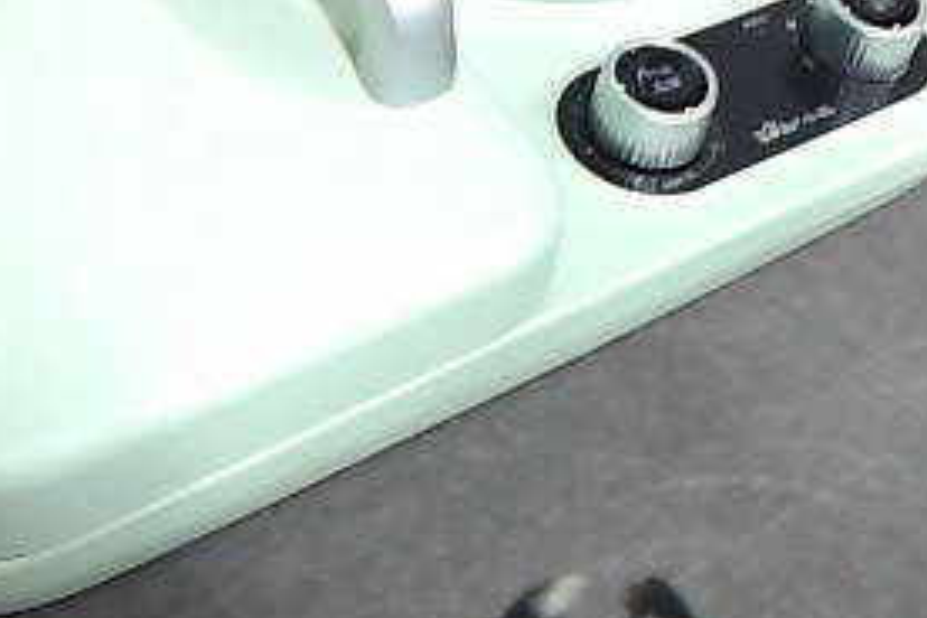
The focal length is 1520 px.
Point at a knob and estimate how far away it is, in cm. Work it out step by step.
Position in the image: (656, 89)
Edge pixels: (653, 41), (653, 169)
Size in the image = 169 - 41 = 128 px
True size ≈ 3.6 cm
Depth = focal length · true size / size in the image = 1520 · 3.6 / 128 = 42.8 cm
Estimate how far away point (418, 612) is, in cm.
38.8
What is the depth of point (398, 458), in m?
0.41
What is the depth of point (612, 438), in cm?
43.2
